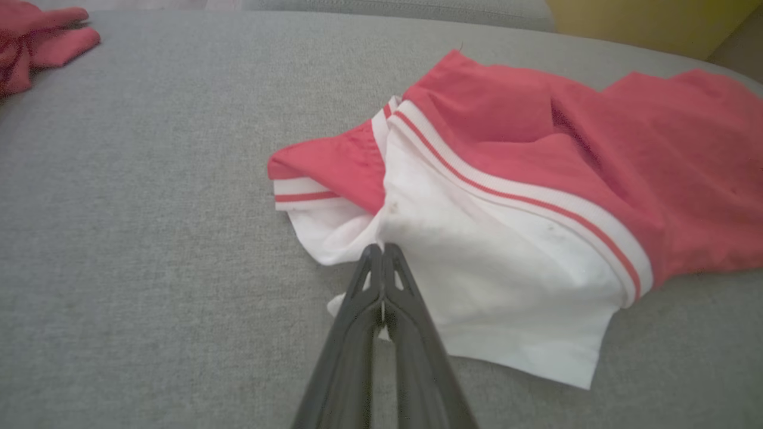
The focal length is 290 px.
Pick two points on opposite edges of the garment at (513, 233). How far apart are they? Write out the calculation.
Real span ≈ 15.4 cm
Endpoints: (503, 365), (526, 69)
Span in the image = √((526 − 503)² + (365 − 69)²) = 297 px
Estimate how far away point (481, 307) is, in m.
0.119
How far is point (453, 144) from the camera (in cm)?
14.4
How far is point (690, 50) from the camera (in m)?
0.517
